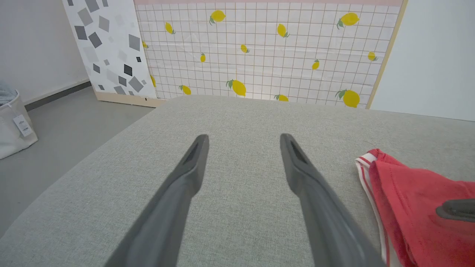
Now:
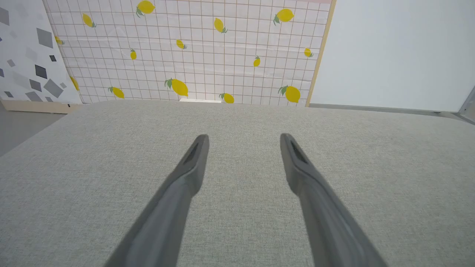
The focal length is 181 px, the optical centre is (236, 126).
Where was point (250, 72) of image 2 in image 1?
[308, 75]
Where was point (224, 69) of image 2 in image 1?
[282, 72]
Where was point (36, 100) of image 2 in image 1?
[121, 93]
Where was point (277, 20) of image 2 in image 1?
[340, 24]
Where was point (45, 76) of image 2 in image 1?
[131, 74]
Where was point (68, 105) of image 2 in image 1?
[145, 99]
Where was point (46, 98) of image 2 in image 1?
[129, 92]
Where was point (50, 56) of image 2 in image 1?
[137, 57]
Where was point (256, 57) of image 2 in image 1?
[316, 60]
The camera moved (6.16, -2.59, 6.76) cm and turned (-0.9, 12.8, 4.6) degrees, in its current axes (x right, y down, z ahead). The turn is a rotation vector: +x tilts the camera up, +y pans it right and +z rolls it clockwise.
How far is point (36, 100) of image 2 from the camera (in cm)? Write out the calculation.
Match in image 1: (121, 93)
Lens distortion: too large to triangulate
Depth by eye ~ 101.4 cm
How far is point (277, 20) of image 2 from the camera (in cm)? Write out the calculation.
Match in image 1: (340, 24)
Lens distortion: small
Without the rotation = (340, 24) rotated by (0.9, -12.8, -4.6) degrees = (285, 24)
Disparity in x = 285 - 277 = 8 px, too small to triangulate
Depth by eye ~ 77.0 cm
